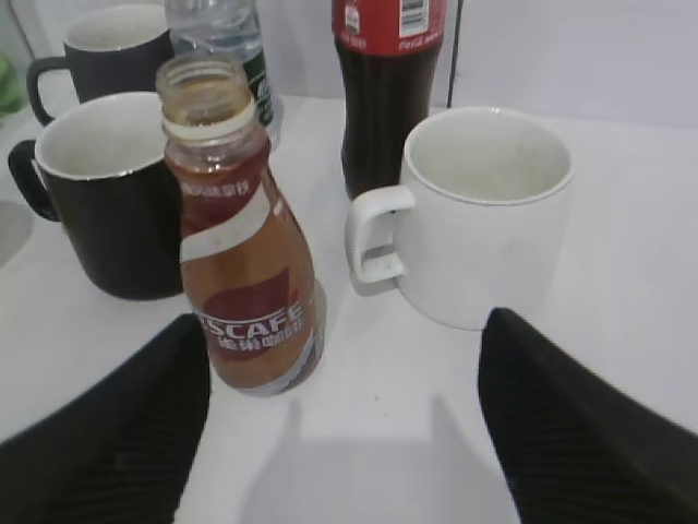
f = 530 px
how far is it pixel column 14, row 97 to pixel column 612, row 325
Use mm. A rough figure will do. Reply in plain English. The 3D distance between pixel column 14, row 97 and pixel column 612, row 325 comes to 504 mm.
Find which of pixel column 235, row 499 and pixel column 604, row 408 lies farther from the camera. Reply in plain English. Of pixel column 235, row 499 and pixel column 604, row 408, the more distant from the viewpoint is pixel column 235, row 499.
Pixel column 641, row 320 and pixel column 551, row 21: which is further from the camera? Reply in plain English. From the camera's viewpoint, the farther of pixel column 641, row 320 and pixel column 551, row 21 is pixel column 551, row 21.
